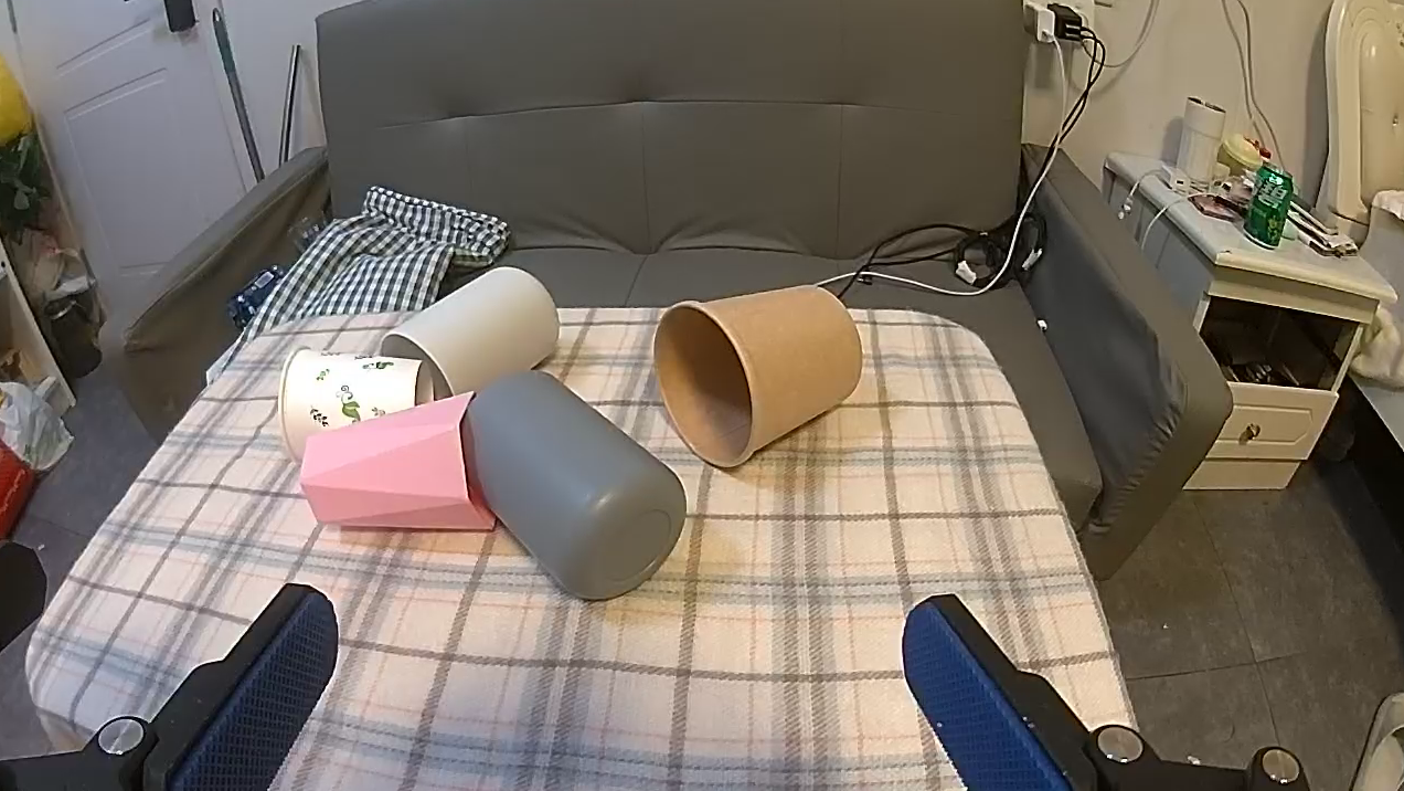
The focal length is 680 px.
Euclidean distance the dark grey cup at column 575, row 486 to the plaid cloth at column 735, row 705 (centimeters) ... 11.2
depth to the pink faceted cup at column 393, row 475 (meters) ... 0.312
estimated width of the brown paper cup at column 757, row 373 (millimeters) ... 78
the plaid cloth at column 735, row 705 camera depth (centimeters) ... 25.3
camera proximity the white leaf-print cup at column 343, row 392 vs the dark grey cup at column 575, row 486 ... dark grey cup
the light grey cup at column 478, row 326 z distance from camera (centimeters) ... 39.3
